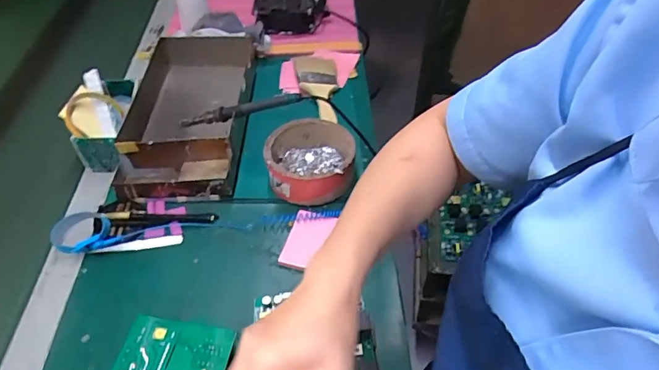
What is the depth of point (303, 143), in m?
0.619
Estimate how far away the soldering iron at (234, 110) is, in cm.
66.7
